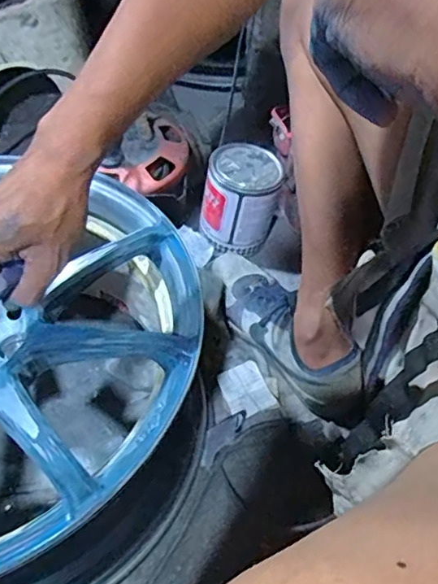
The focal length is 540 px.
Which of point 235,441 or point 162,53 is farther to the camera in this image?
point 235,441

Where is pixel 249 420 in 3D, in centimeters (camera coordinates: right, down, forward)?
(3.9, 15.0, 63.3)

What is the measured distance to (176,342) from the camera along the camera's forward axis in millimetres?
467

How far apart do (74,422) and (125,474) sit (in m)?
0.259

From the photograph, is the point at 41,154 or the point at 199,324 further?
the point at 199,324

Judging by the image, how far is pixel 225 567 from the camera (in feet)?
1.794

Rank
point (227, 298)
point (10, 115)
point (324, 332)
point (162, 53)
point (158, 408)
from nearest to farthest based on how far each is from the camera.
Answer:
point (162, 53) < point (158, 408) < point (324, 332) < point (227, 298) < point (10, 115)

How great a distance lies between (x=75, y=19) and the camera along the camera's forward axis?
2.762 ft

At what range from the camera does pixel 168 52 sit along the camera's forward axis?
37.4 centimetres

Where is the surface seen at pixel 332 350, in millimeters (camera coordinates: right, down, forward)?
(133, 67, 612)

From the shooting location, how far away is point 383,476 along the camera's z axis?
35.5 cm

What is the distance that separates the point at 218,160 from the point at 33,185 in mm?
395

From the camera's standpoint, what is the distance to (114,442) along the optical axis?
62.7cm

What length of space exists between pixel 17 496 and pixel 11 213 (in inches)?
13.26

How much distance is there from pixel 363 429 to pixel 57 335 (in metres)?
0.288

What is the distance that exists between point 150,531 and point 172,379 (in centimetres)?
19.6

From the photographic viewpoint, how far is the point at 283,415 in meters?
0.661

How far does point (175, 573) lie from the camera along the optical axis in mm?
538

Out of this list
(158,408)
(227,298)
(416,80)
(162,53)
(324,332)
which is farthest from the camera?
(227,298)

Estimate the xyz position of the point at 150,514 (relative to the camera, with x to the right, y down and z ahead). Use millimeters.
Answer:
(-67, 229, 567)

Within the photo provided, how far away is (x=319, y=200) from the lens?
1.854ft

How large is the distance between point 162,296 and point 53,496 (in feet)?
0.799
